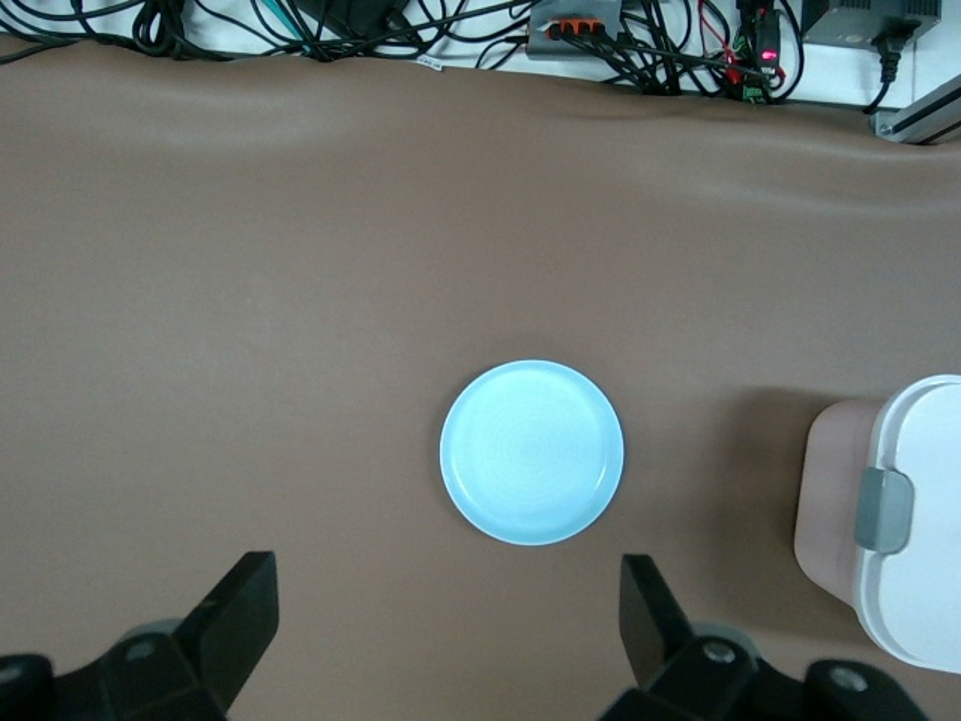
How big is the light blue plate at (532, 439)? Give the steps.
True size ~ 18.5 cm
Edges: (531, 361), (531, 544)
Size in the image = 544 - 361 = 183 px
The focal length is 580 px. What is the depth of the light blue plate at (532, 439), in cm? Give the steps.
Depth = focal length * true size / size in the image = 580 * 18.5 / 183 = 58.6 cm
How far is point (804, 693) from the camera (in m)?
0.100
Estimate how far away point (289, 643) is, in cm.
58.3
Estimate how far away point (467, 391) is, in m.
0.587
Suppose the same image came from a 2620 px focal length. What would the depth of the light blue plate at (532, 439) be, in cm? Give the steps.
Depth = focal length * true size / size in the image = 2620 * 18.5 / 183 = 264.9 cm
